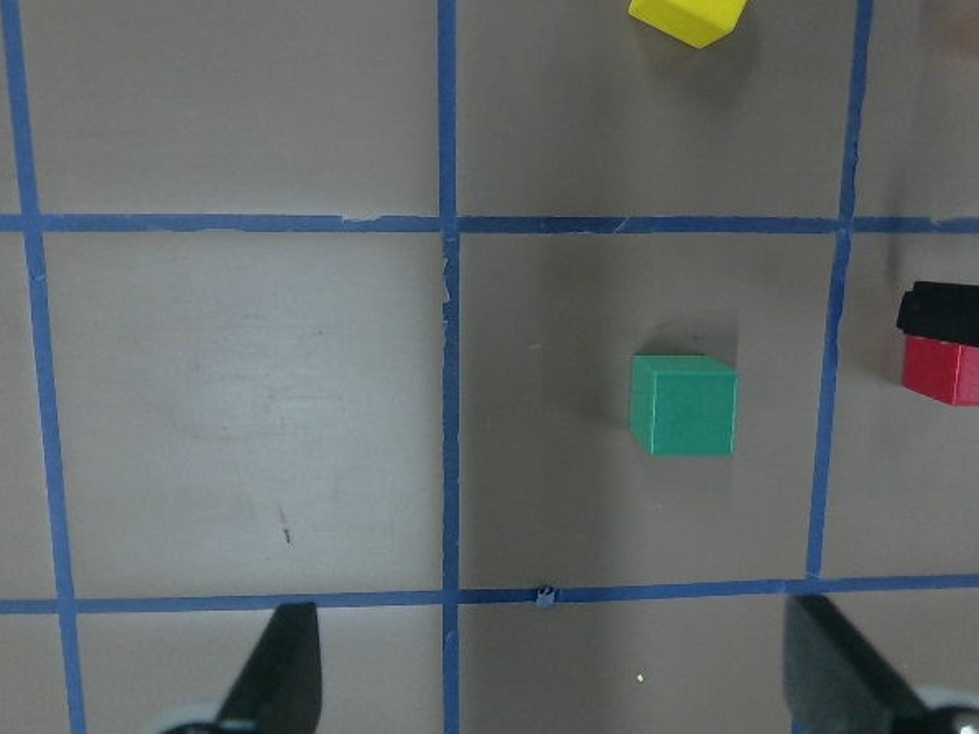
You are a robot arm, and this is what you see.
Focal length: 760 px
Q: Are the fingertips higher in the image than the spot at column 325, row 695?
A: Yes.
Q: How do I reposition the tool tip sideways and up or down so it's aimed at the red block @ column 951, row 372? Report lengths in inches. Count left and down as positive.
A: (-9.9, -0.3)
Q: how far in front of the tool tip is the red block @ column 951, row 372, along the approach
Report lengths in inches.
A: 11.1
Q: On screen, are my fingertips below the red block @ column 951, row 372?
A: Yes.
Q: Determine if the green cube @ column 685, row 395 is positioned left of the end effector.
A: No.
